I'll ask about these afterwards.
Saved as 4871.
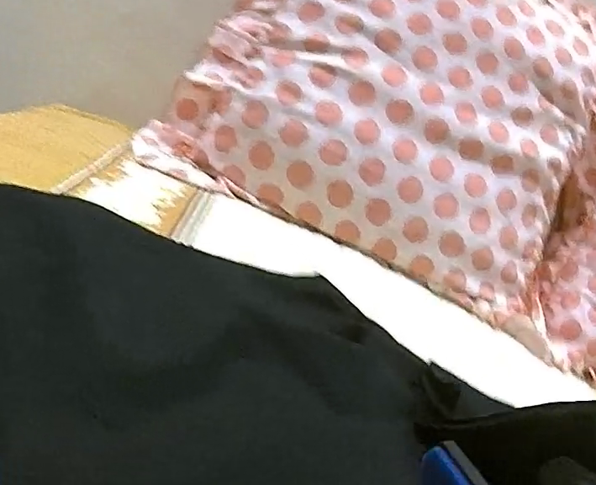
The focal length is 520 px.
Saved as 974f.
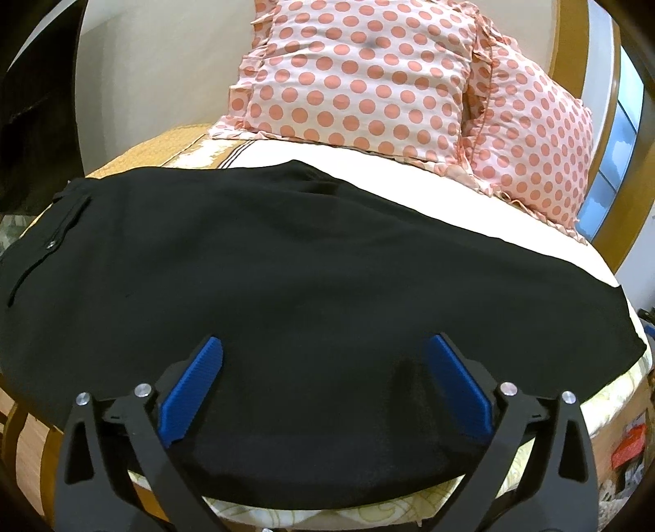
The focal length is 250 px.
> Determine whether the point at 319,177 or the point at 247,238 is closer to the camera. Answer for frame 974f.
the point at 247,238
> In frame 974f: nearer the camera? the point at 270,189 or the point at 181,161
the point at 270,189
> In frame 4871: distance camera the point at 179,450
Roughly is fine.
about 17 centimetres
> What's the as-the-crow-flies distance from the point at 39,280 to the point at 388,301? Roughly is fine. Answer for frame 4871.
about 33 centimetres
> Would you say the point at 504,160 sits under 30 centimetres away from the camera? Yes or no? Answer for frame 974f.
no
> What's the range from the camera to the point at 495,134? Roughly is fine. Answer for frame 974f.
about 39 centimetres
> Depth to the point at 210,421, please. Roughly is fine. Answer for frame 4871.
about 19 centimetres
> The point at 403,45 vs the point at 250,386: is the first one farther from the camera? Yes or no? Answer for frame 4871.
yes
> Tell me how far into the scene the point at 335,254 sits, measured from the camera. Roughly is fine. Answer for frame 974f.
about 17 centimetres
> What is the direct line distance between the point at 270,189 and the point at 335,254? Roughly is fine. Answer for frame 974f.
about 8 centimetres
